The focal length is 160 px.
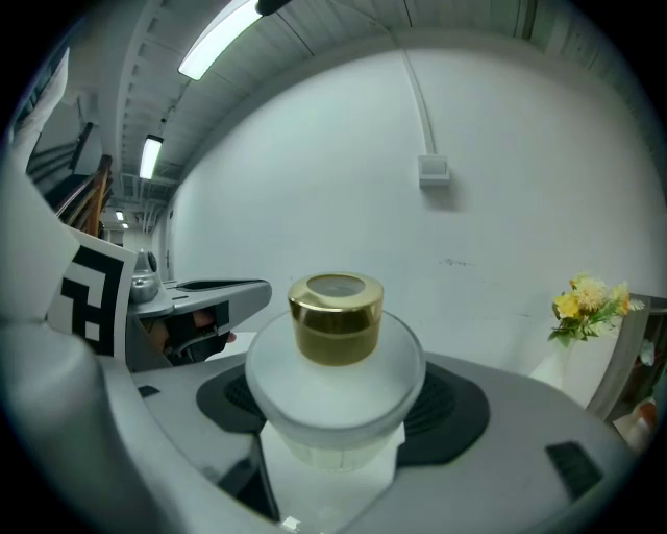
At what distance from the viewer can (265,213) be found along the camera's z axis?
2.289 ft

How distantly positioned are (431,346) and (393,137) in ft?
2.22

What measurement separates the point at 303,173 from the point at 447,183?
52.1 centimetres

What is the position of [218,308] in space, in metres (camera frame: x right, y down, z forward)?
(-0.097, 0.033, 0.110)

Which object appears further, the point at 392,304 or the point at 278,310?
the point at 278,310

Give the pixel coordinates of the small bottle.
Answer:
[334, 375]

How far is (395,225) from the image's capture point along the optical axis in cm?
43.9

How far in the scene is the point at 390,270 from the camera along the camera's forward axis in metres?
0.46

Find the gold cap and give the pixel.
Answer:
[336,316]

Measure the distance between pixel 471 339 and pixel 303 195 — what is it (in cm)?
75.8

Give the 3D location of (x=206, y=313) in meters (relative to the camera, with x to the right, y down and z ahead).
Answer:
(-0.106, 0.037, 0.106)

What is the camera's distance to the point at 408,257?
42.9 cm

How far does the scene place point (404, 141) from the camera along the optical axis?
0.40 meters

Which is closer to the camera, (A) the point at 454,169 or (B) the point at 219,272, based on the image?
(A) the point at 454,169

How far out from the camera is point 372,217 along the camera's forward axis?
0.47 meters

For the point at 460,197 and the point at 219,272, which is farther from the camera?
the point at 219,272

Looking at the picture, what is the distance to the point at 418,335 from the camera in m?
0.42

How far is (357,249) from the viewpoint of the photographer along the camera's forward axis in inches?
19.65

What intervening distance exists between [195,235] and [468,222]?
6.485ft
